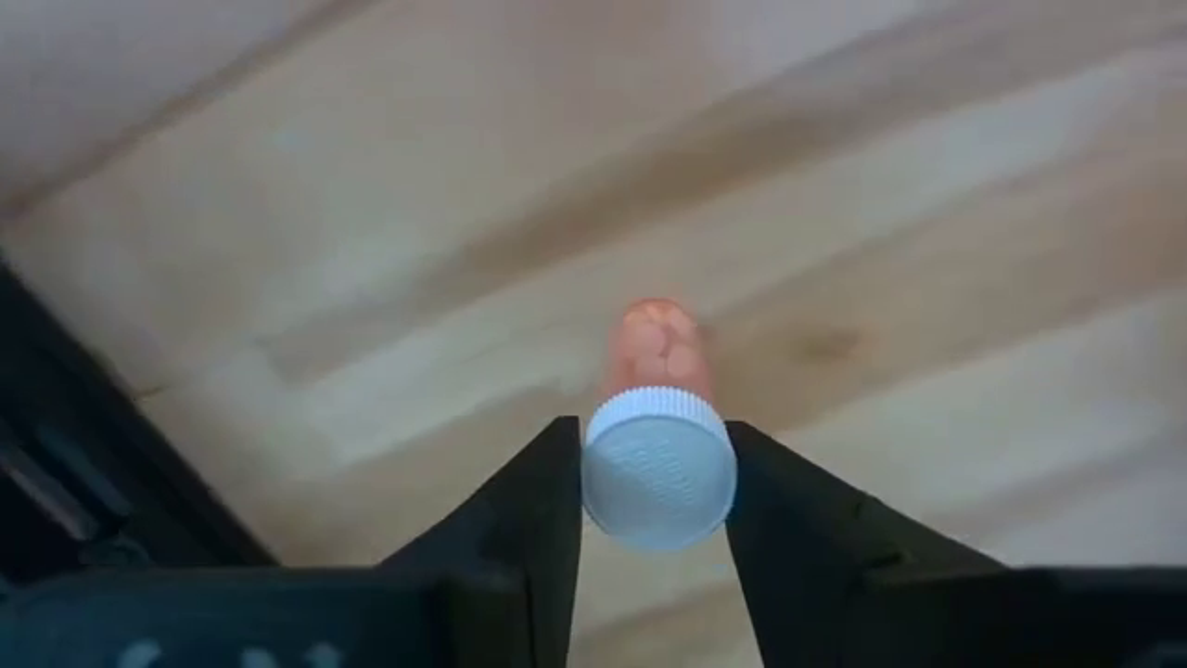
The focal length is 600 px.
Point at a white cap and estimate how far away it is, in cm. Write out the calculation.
Location: (659, 464)
Opposite edges: (659, 386), (659, 548)
Span in pixels = 548 - 386 = 162 px
Physical span ~ 2.6 cm
Depth = focal length * physical span / span in pixels = 600 * 2.6 / 162 = 9.6 cm
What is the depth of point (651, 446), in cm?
9.1
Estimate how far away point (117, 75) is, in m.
0.138
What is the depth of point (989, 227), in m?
0.142
